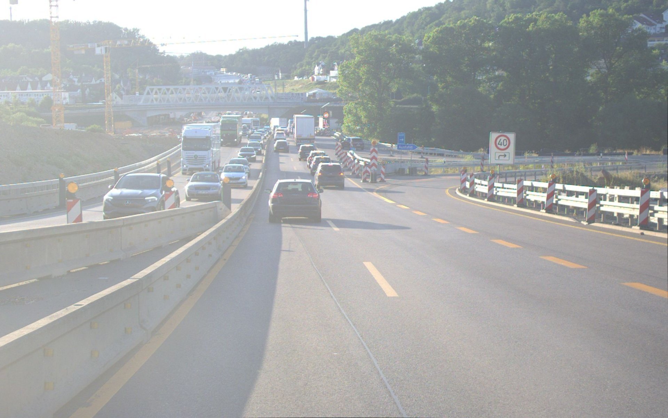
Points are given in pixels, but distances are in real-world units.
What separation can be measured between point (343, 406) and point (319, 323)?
15.8 feet

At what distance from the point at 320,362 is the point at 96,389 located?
221 cm

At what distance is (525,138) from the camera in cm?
5951

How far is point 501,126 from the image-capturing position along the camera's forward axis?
195 ft

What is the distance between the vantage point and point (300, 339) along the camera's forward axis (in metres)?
11.8

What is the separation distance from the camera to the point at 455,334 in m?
12.2

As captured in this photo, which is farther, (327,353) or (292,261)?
(292,261)

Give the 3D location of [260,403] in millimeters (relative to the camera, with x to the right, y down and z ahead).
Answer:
(-505, 1394, 8436)

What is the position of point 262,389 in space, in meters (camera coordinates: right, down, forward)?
(-0.52, 1.37, 8.96)

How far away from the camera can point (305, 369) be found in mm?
9946

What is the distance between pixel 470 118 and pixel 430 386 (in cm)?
5125

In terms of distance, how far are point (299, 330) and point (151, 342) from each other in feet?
6.39

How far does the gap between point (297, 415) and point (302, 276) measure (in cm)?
1141

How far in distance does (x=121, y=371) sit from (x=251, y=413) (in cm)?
207

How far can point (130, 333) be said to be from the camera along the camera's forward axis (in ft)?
34.0

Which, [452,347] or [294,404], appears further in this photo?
[452,347]

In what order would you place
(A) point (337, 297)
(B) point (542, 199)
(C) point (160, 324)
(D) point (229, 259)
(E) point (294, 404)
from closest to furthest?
(E) point (294, 404)
(C) point (160, 324)
(A) point (337, 297)
(D) point (229, 259)
(B) point (542, 199)

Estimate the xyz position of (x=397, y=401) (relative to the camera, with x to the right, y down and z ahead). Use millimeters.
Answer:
(472, 1396, 8513)

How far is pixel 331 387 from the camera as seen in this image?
29.6 ft

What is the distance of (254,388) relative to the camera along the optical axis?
29.6 feet

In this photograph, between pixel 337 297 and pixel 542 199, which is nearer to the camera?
pixel 337 297

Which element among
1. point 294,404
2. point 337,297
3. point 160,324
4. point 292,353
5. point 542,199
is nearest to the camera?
point 294,404

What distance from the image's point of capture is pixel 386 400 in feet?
28.2
